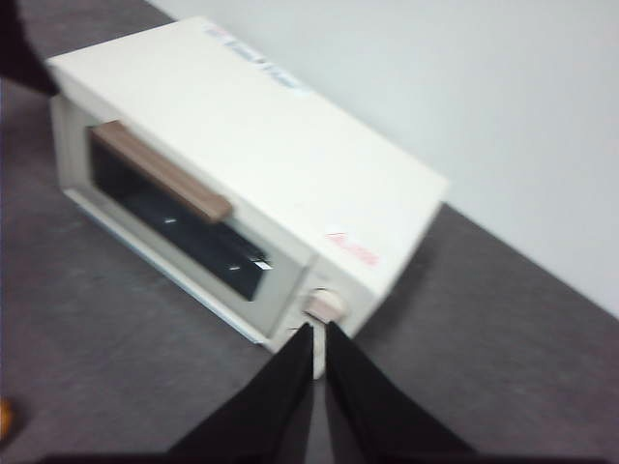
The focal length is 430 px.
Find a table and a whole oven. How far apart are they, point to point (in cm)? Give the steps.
Table: pixel (98, 359), depth ≈ 43.5 cm
Whole oven: pixel (243, 164), depth ≈ 38.5 cm
Difference in the image plane ≈ 24.0 cm
Depth difference = 43.5 - 38.5 = 5.0 cm
Total distance = √(difference in the image plane² + depth difference²) = √(24.0² + 5.0²) = 24.5 cm
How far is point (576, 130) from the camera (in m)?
0.655
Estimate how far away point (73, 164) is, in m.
0.477
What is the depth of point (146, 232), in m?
0.481
